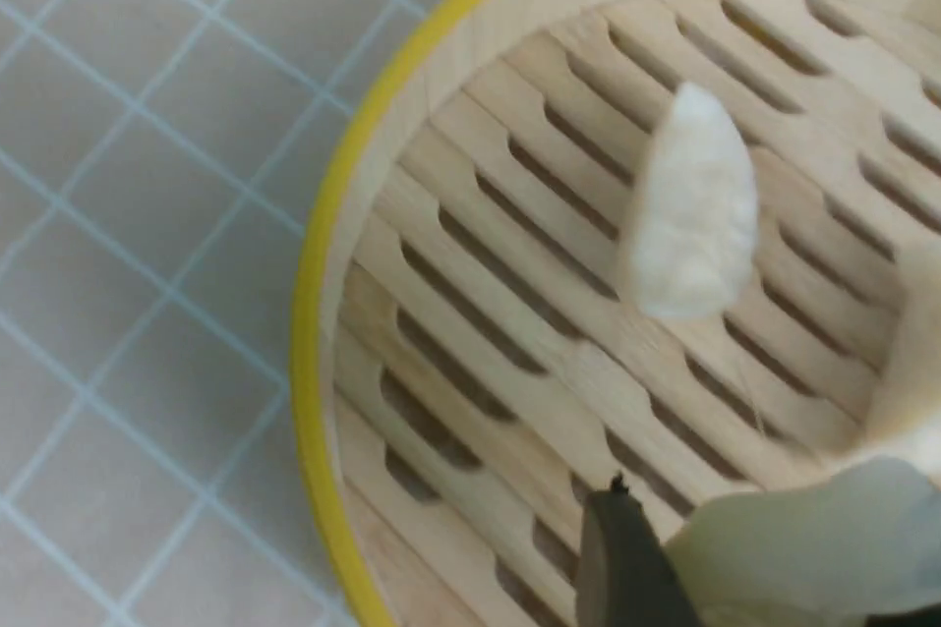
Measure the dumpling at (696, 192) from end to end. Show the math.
True size ~ 5.7 cm
Edges: (675, 319), (713, 96)
Size in pixels = sqrt((713 - 675)**2 + (319 - 96)**2) = 226 px
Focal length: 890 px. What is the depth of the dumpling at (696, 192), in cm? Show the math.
Distance = focal length * true size / size in pixels = 890 * 5.7 / 226 = 22.4 cm
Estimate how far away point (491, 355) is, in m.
0.234
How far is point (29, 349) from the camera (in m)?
0.280
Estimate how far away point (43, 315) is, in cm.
28.2
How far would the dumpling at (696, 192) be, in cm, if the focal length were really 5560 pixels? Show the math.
Distance = focal length * true size / size in pixels = 5560 * 5.7 / 226 = 140.2 cm
